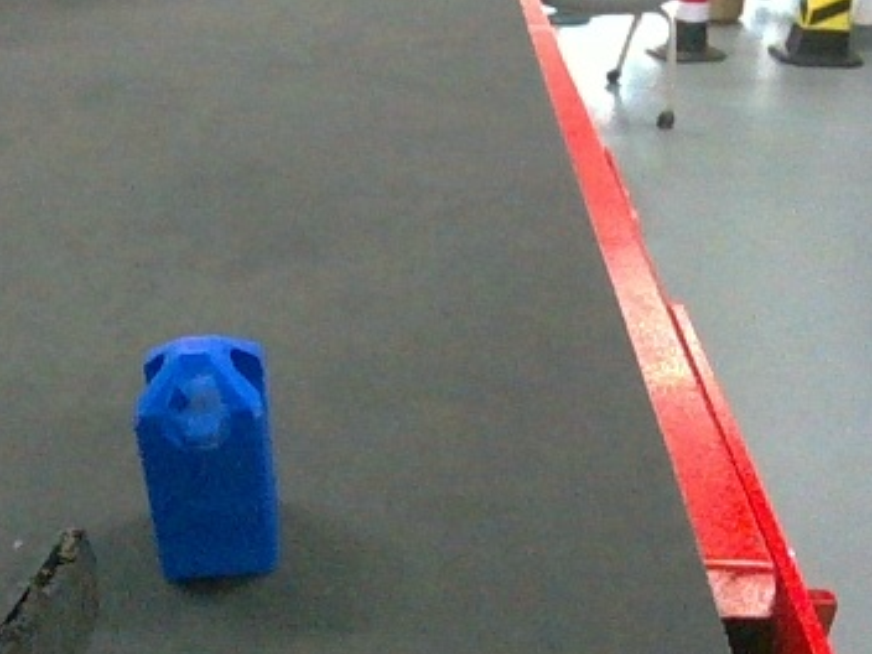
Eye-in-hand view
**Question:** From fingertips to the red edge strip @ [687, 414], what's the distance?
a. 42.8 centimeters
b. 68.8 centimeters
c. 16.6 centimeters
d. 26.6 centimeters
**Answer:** a

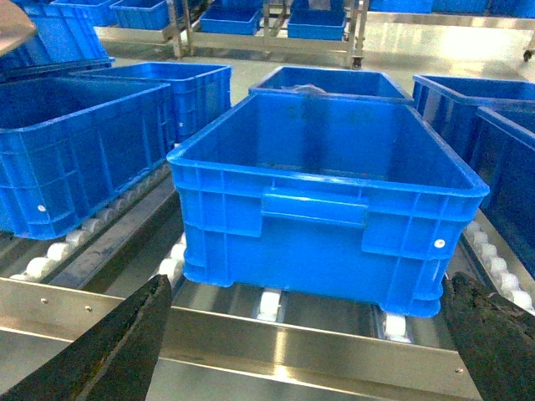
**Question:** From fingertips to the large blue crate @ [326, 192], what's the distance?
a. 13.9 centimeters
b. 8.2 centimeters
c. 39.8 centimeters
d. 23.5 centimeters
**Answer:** d

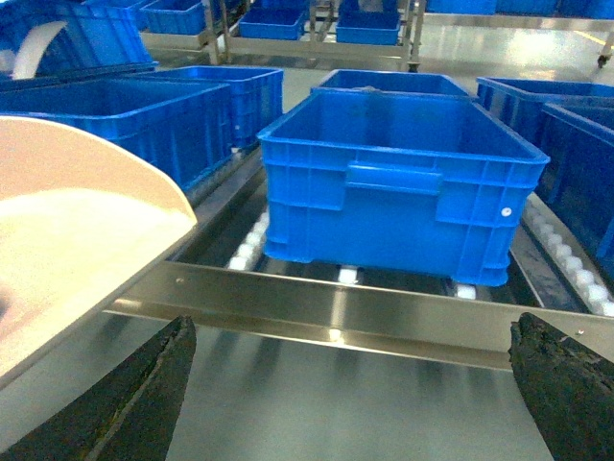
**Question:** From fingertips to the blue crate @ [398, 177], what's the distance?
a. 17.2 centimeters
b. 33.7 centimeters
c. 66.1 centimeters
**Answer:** b

